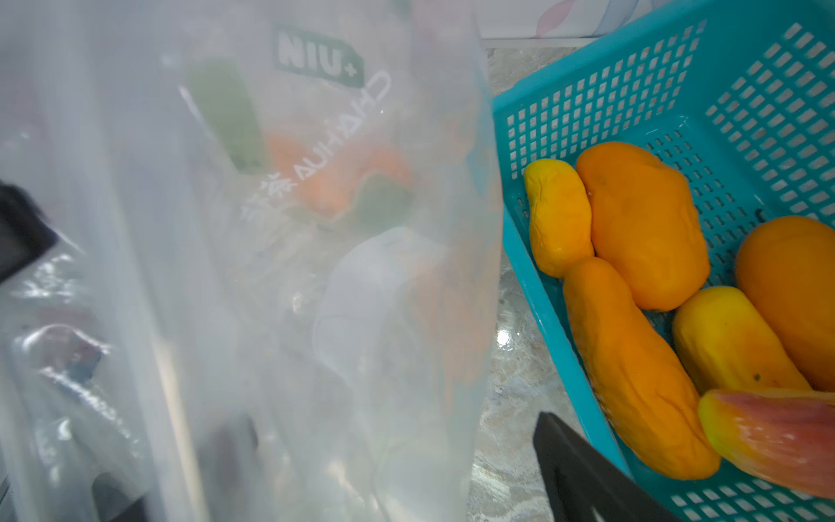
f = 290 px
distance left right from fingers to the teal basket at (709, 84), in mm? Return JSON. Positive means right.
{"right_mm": 292}
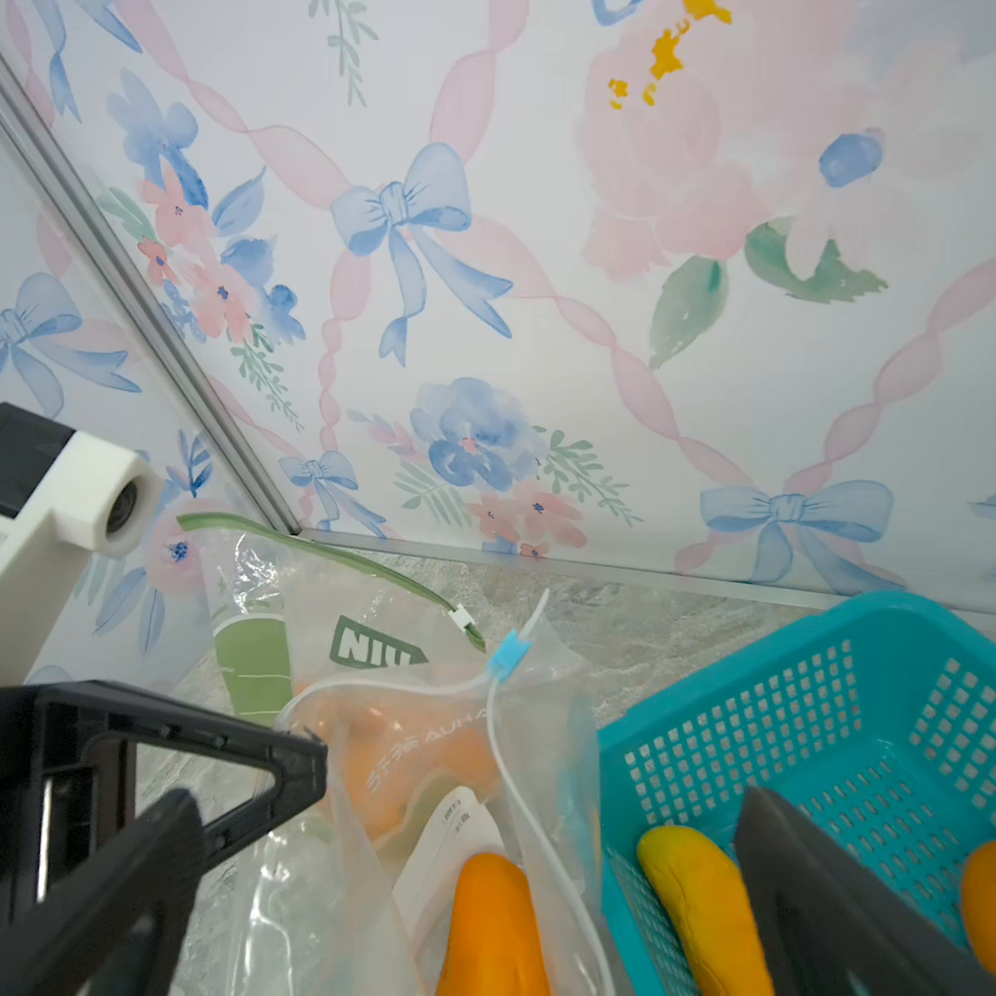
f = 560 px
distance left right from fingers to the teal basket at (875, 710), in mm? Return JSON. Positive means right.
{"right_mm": 283}
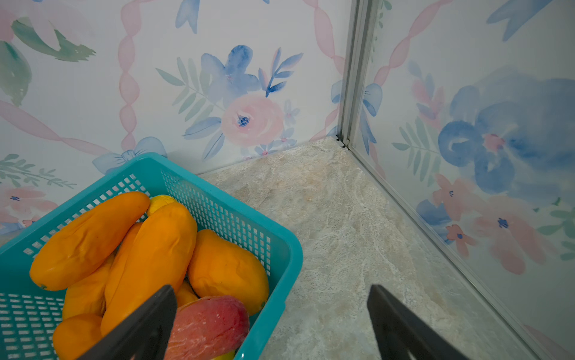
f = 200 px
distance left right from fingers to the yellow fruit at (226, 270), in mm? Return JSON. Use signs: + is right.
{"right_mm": -63}
